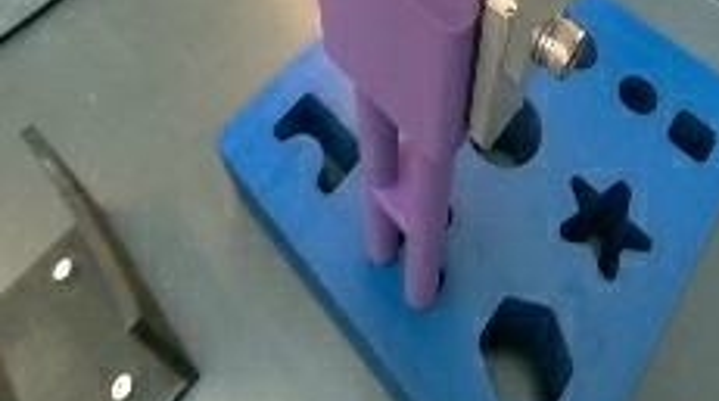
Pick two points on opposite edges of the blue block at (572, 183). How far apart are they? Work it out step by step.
True size: about 23.9 cm
Edge pixels: (361, 346), (713, 75)
Size in the image = sqrt((713 - 361)^2 + (346 - 75)^2) = 444 px
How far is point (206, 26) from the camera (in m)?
0.395
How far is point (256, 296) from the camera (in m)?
0.296
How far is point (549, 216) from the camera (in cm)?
25.6
